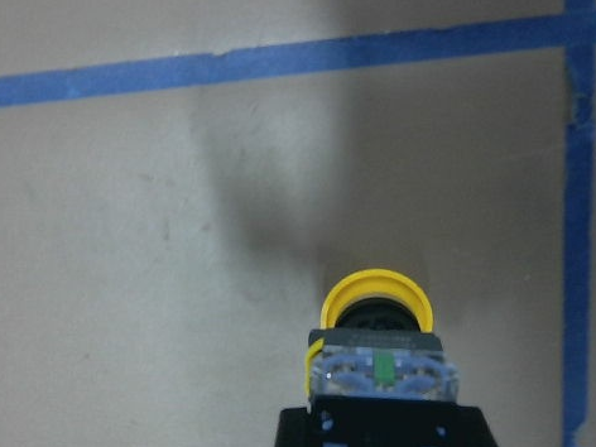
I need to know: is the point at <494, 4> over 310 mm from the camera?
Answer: No
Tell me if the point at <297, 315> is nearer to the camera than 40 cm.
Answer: Yes
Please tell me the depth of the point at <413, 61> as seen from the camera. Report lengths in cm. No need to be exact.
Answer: Approx. 20 cm
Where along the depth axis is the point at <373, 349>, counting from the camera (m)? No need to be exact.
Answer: Approx. 0.15 m
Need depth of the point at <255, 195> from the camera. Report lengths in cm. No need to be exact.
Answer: Approx. 21 cm
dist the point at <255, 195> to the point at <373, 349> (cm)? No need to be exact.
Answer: Approx. 8 cm
